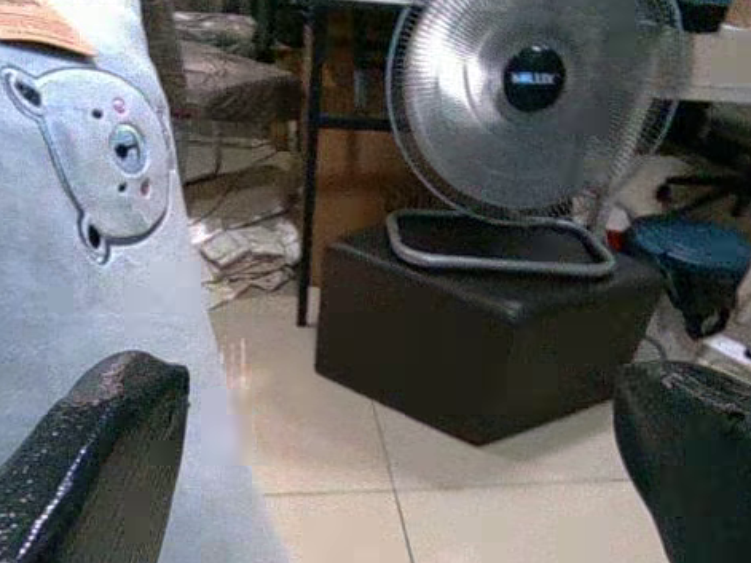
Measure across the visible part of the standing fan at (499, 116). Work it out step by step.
Actual size ≈ 41.4 cm
Opposite edges: (389, 116), (670, 116)
Apparent size = 670 − 389 = 281 px
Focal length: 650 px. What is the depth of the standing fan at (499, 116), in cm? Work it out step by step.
Distance = focal length × actual size ÷ apparent size = 650 × 41.4 ÷ 281 = 95.8 cm
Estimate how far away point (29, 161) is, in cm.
21.8
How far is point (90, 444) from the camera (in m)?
0.07
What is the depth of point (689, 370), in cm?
9.1
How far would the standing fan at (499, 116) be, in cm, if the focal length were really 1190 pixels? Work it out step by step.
Distance = focal length × actual size ÷ apparent size = 1190 × 41.4 ÷ 281 = 175.3 cm
